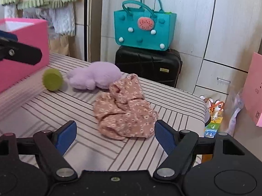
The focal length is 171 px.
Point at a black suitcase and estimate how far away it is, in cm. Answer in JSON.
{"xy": [148, 66], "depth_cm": 88.2}
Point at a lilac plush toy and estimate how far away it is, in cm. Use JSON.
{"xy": [94, 75], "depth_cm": 30.7}
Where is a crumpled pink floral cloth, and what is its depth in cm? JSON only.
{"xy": [125, 109], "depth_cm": 24.5}
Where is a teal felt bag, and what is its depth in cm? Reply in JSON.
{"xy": [144, 30], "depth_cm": 83.6}
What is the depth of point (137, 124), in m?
0.217
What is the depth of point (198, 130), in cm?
24.4
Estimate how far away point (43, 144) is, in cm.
7.6
